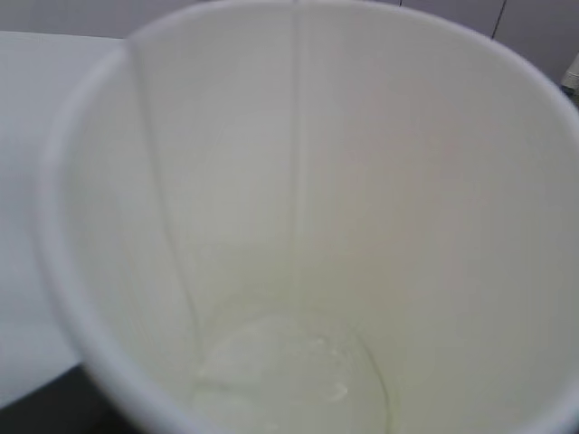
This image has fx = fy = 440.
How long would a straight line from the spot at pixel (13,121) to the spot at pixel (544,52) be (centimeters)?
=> 143.4 cm
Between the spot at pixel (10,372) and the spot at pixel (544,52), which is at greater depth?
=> the spot at pixel (544,52)
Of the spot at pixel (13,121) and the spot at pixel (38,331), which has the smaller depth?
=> the spot at pixel (38,331)
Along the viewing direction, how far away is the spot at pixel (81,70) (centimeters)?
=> 39.5 cm
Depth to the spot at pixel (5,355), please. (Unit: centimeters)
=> 19.3 cm
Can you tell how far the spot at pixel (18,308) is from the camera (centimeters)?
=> 21.1 cm
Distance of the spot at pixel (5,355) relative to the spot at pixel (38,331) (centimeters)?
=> 1.5 cm
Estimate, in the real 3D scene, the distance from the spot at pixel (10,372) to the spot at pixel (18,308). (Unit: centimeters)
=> 3.3 cm
